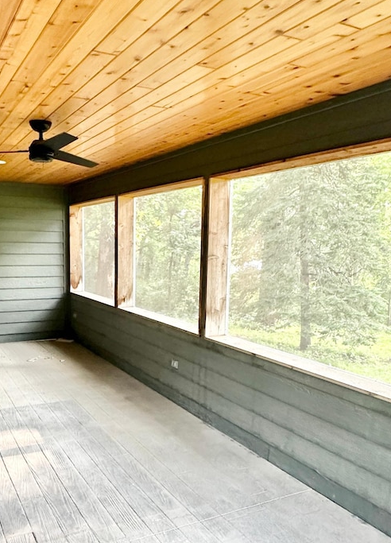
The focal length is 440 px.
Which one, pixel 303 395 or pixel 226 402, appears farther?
pixel 226 402

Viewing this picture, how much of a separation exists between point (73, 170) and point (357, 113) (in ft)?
12.1

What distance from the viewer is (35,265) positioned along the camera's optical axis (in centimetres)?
689

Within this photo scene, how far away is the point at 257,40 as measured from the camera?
72.4 inches

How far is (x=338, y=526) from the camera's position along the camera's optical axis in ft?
8.20

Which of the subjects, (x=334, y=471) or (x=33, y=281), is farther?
(x=33, y=281)

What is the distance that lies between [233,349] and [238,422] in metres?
0.57

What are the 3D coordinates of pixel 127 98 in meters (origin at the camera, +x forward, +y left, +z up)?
(2.62, 0.41, 1.04)

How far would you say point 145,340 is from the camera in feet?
16.0

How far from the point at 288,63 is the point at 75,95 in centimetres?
123

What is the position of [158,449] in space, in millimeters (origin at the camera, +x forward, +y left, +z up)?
(3339, 279, -1332)

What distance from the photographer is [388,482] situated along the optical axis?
2.43 m

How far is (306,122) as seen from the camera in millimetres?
2892

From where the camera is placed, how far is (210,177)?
150 inches

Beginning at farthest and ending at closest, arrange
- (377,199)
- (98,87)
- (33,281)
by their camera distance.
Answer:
(33,281), (377,199), (98,87)

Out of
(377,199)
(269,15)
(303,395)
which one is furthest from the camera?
(377,199)

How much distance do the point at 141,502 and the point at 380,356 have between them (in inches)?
156

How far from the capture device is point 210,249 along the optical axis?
3.85m

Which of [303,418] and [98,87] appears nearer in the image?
[98,87]

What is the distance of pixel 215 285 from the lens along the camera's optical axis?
154 inches

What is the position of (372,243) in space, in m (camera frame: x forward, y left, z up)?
(5.35, -2.11, 0.34)

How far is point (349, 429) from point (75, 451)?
6.40 feet

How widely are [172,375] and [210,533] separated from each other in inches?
80.8
